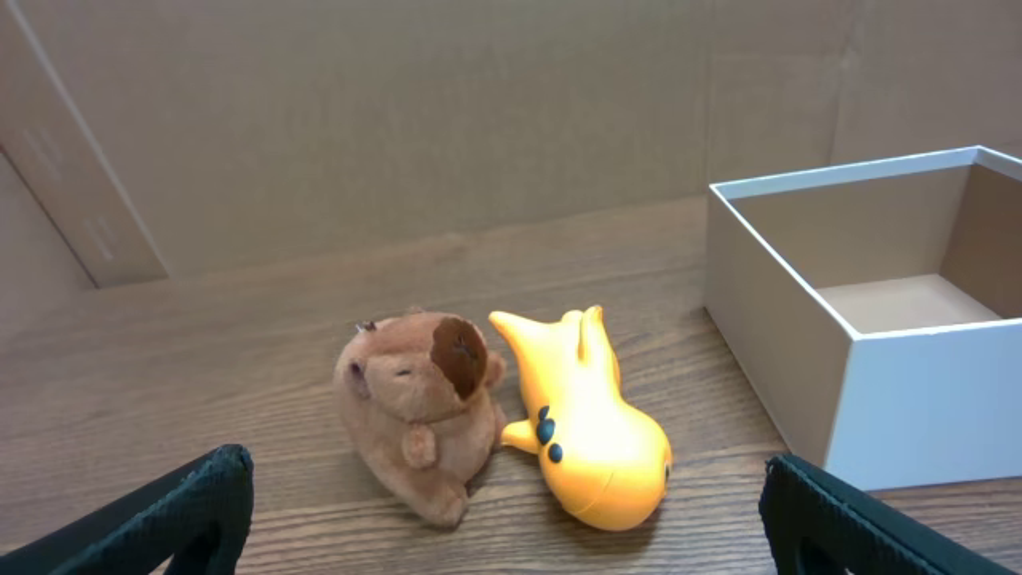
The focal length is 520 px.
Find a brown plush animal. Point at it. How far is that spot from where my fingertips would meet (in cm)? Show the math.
Where the fingertips would meet: pixel (508, 473), depth ≈ 9.5 cm
Brown plush animal: pixel (417, 372), depth ≈ 24.7 cm
Forward = object depth - fingertip depth = 24.7 - 9.5 = 15.2 cm
Right of the fingertips ≈ -4.5 cm
Down from the fingertips ≈ 0.6 cm
Distance = √(forward² + right² + down²) = √(15.2² + (-4.5)² + 0.6²) = 15.9 cm
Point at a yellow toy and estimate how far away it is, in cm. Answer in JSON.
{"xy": [598, 441], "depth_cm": 23.8}
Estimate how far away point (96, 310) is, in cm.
59.2
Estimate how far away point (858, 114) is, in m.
0.568
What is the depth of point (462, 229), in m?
0.617
